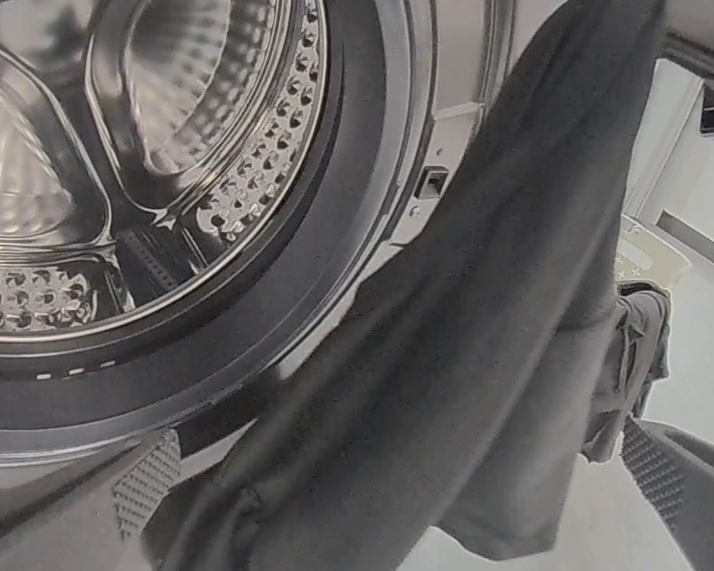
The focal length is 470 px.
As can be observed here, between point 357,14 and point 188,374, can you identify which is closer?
point 357,14

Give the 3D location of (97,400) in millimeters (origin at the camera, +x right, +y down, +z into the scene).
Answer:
(-154, 72, 265)

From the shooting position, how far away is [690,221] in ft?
6.561

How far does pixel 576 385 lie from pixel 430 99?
17.0cm

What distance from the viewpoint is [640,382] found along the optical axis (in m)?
0.540

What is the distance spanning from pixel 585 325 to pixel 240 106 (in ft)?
1.516

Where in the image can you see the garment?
(443,357)

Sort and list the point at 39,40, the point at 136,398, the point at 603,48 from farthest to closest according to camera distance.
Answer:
the point at 39,40
the point at 136,398
the point at 603,48

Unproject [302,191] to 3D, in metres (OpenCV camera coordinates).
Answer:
(-0.038, -0.062, 0.313)

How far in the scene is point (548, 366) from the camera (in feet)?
0.578

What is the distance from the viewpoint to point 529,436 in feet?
0.642

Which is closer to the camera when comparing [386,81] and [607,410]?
[386,81]

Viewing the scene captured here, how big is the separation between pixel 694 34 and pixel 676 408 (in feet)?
3.736

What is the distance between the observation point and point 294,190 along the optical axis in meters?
0.318

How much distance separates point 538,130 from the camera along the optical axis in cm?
12.9

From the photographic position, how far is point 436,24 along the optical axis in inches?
8.48

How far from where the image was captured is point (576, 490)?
72.2 cm

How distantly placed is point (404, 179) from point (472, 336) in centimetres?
15.5
